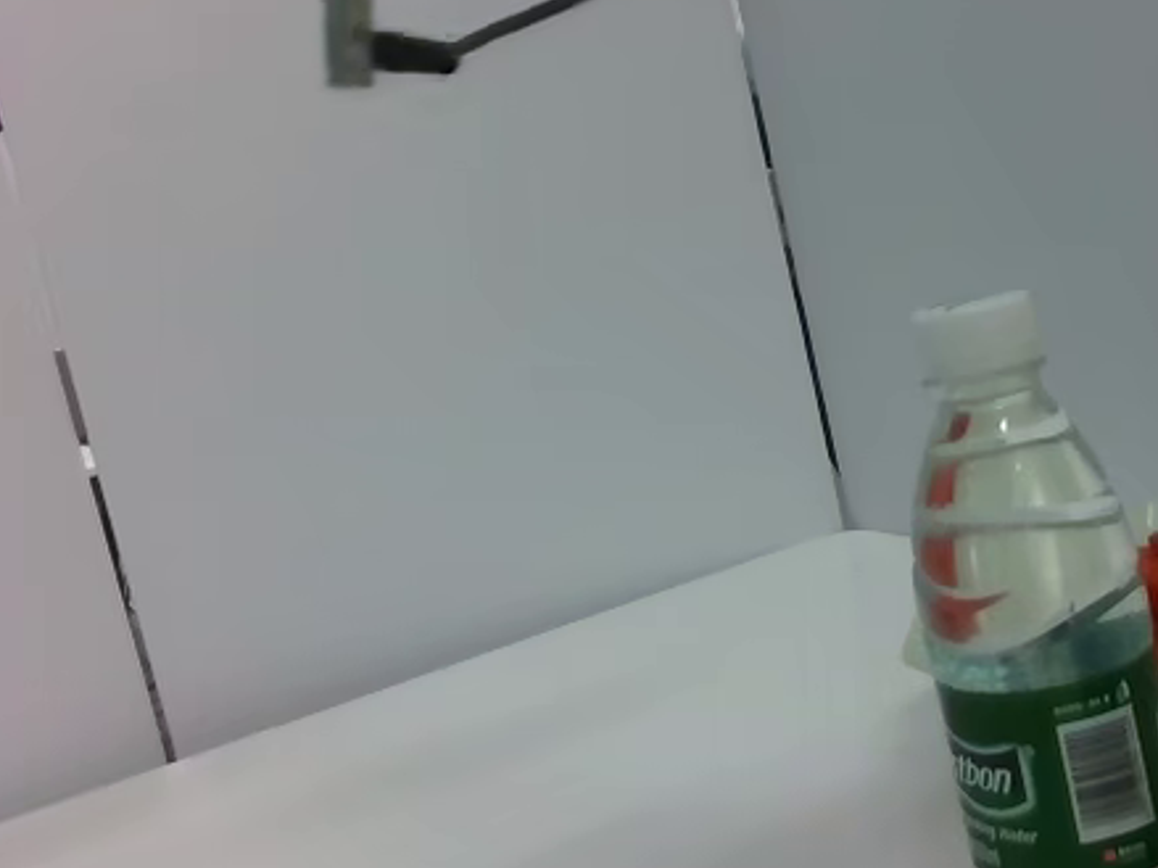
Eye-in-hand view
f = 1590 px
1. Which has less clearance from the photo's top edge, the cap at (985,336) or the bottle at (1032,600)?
the cap
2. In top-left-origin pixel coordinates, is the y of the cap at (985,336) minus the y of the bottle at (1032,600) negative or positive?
negative
